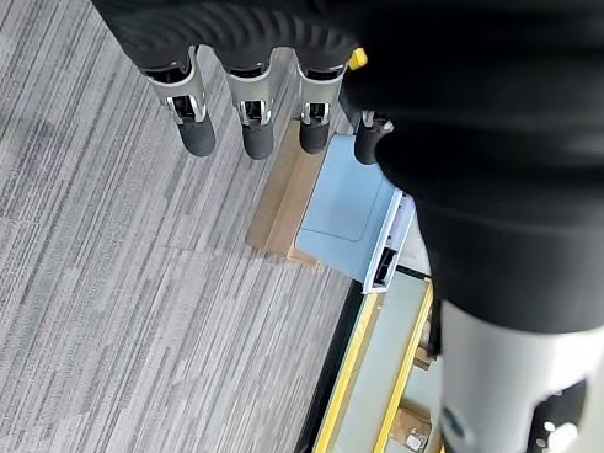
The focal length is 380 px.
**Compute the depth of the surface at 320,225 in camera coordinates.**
91.3 centimetres.

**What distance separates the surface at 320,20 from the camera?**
6.9 centimetres.

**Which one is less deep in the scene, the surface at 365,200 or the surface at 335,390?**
The surface at 365,200.

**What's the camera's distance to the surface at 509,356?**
6.4 centimetres.

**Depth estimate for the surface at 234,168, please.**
83.5 centimetres.

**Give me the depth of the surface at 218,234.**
84.9 centimetres.

